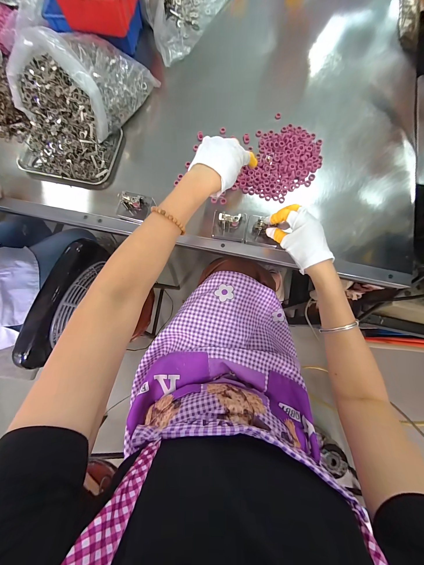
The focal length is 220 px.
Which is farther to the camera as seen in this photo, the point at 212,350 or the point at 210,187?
the point at 212,350

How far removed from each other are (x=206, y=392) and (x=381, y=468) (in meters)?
0.25

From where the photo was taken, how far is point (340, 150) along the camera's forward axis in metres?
0.47

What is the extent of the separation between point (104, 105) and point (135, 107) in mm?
66

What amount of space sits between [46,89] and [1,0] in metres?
0.44

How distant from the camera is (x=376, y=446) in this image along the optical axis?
0.906 feet

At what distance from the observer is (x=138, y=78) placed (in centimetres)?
47.8

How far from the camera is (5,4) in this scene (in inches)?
22.54

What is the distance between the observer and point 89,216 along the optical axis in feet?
1.48

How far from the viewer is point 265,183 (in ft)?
1.48

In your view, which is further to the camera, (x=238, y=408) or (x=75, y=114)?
(x=75, y=114)

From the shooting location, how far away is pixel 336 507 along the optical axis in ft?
0.62

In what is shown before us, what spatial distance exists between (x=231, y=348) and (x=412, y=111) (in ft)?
2.18

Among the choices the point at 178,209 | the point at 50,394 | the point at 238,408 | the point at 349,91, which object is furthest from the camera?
the point at 349,91

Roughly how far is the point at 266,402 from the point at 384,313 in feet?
1.36

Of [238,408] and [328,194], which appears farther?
[328,194]

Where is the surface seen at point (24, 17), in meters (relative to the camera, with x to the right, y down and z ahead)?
(-0.417, -0.591, 0.489)

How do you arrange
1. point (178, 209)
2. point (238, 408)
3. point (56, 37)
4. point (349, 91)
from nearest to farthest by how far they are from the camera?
point (178, 209), point (238, 408), point (56, 37), point (349, 91)

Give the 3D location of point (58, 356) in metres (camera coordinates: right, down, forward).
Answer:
(-0.150, 0.073, 0.215)

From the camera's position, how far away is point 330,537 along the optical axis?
0.565ft

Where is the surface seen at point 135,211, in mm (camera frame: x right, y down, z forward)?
(-153, -144, 442)

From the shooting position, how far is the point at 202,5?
56.6cm

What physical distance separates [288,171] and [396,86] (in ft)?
1.19
